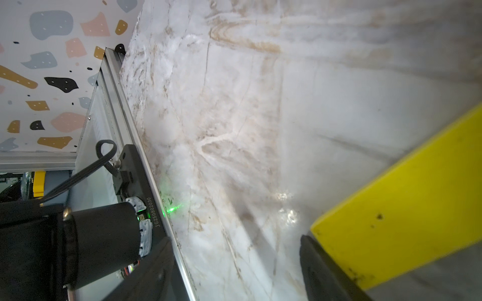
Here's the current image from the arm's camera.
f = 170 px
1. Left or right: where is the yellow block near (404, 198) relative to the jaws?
The yellow block near (404, 198)? right.
